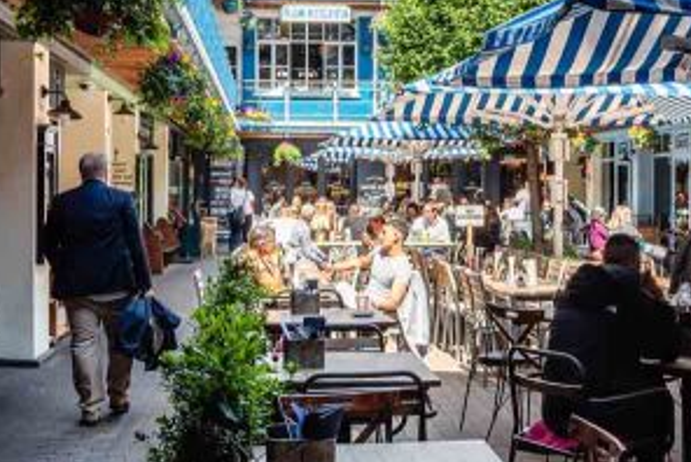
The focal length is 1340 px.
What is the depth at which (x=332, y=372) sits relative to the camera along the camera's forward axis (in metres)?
6.80

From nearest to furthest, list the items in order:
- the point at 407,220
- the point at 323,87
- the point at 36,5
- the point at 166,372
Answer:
the point at 166,372 < the point at 36,5 < the point at 407,220 < the point at 323,87

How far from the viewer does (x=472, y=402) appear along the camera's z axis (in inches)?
432

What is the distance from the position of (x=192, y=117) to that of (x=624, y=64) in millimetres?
11761

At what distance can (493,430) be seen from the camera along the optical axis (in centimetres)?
981

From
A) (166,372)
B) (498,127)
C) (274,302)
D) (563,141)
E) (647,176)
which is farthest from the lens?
(647,176)

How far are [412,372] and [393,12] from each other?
19763 millimetres

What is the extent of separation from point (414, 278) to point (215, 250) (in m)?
22.6

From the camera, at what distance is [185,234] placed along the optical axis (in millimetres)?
30049

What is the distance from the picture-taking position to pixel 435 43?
24.9 meters

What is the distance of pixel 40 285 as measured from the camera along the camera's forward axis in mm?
13546

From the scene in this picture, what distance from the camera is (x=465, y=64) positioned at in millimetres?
8527

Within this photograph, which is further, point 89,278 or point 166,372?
point 89,278

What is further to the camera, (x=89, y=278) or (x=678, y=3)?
(x=89, y=278)

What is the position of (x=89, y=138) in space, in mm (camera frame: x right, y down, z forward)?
(-3304, -1214, 17840)

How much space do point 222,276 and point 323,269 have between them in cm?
704

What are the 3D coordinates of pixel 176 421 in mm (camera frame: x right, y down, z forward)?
(-567, 641, 4703)

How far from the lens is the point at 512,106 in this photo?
46.0 feet

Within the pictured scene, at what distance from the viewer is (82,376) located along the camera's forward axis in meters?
10.0

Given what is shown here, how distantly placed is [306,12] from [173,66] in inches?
1134

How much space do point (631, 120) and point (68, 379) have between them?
7409 millimetres

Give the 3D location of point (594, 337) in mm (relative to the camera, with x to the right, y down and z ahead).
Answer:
(1280, 550, 6875)

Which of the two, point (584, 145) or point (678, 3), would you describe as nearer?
point (678, 3)
